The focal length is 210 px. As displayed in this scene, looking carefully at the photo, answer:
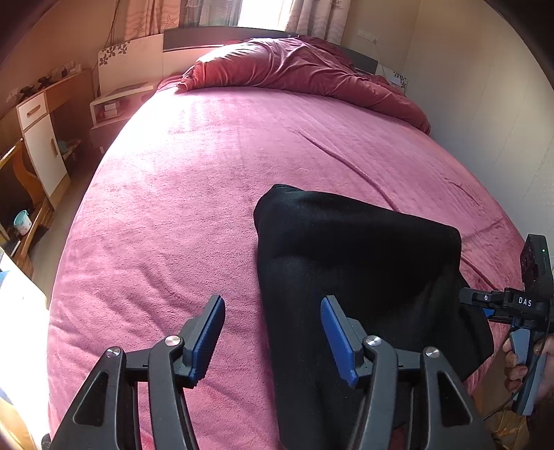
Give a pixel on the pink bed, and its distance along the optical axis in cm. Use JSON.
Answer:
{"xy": [215, 166], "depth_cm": 34.0}

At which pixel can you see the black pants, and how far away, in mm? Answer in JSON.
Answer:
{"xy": [352, 262], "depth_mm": 187}

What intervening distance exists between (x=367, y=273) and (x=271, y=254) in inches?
3.70

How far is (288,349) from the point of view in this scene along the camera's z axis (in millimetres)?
145

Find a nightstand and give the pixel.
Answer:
[111,108]

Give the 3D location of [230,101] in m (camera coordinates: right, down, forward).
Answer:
(-0.142, -0.480, 0.609)

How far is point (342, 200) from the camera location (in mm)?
209

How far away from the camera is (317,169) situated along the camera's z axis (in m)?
0.37

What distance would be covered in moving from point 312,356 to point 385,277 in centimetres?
10.9

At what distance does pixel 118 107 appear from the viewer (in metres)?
1.01

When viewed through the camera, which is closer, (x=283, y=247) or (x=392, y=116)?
(x=283, y=247)

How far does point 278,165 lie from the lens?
36.1cm

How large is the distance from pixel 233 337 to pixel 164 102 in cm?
84.5

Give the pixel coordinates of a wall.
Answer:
(485, 103)

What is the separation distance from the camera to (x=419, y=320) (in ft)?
0.57

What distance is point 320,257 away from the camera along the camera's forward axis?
0.18m

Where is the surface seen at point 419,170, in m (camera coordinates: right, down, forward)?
(0.448, -0.213, 0.505)

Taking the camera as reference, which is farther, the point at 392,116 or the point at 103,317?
the point at 392,116

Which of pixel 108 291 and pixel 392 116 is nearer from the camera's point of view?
pixel 108 291

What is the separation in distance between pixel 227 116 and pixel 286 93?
48.0 centimetres

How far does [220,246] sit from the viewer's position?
0.793 feet

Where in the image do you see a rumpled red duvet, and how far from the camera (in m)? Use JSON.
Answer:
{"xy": [305, 73], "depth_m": 0.806}
